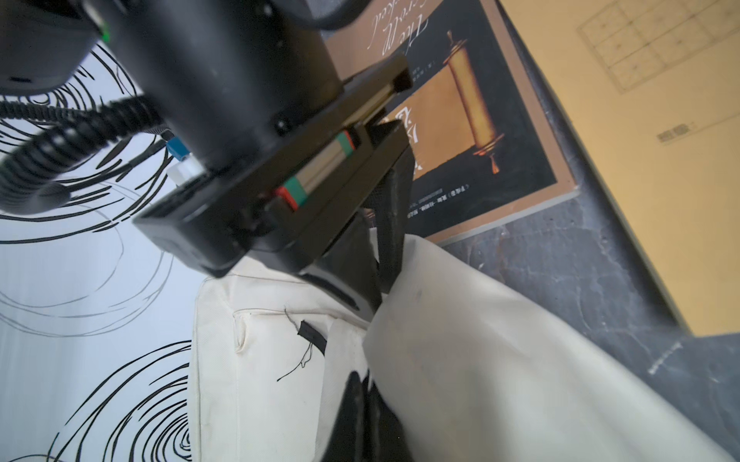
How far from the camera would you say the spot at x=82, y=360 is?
roughly 0.355m
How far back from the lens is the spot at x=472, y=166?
roughly 0.151m
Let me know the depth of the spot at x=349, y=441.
roughly 0.062m
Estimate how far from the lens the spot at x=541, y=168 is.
roughly 0.127m
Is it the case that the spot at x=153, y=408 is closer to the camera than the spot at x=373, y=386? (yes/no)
no
